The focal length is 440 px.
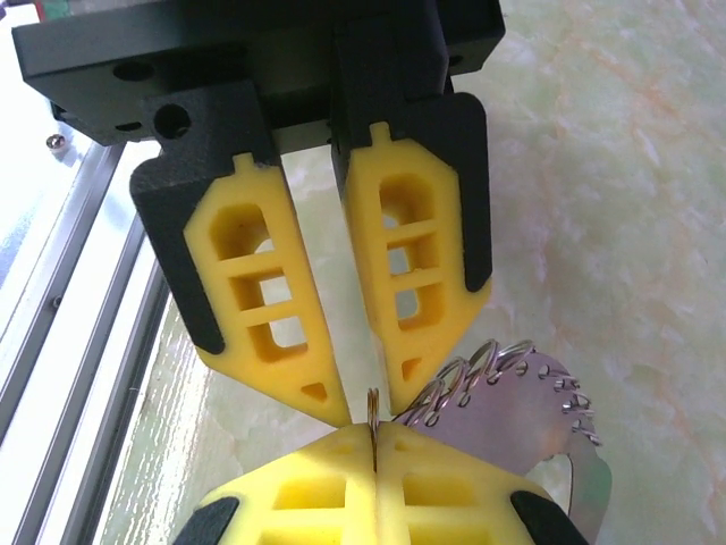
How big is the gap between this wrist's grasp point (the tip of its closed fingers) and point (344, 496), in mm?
25

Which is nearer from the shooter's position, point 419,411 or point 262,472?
point 262,472

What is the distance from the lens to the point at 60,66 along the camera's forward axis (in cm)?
7.2

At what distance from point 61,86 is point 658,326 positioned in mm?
268

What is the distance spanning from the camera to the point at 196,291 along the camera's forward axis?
0.279 ft

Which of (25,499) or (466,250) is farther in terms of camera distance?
(25,499)

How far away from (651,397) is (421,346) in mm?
182

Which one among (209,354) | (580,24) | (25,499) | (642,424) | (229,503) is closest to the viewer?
(229,503)

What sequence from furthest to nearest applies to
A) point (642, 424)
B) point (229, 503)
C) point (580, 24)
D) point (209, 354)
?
1. point (580, 24)
2. point (642, 424)
3. point (209, 354)
4. point (229, 503)

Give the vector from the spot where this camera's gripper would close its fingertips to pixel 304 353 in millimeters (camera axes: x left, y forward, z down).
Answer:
(15, 1, -20)

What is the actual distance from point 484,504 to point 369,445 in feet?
0.082

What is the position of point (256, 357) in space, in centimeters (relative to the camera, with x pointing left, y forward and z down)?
(2.3, 9.1, 1.7)

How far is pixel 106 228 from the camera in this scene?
9.29 inches

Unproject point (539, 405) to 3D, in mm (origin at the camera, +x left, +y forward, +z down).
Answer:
(-48, 122, 37)

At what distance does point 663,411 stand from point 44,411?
292 millimetres

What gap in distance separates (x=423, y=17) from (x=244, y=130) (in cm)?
3.8

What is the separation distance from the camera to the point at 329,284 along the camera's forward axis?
9.04 inches

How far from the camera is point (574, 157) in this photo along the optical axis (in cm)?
27.6

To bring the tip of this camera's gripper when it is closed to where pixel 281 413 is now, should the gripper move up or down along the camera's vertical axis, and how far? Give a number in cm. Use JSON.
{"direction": "down", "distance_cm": 2.8}

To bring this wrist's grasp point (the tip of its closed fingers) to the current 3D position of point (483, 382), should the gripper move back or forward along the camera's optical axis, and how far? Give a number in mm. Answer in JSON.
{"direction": "forward", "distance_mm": 23}

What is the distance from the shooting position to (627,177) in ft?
0.893

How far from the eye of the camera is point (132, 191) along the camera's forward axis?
0.078m

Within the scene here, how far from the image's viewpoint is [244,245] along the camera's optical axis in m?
0.099

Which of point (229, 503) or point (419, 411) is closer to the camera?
point (229, 503)

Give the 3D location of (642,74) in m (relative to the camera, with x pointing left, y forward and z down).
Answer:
(-0.197, 0.312, -0.142)

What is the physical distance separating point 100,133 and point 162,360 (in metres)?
0.139

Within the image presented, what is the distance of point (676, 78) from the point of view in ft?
1.023
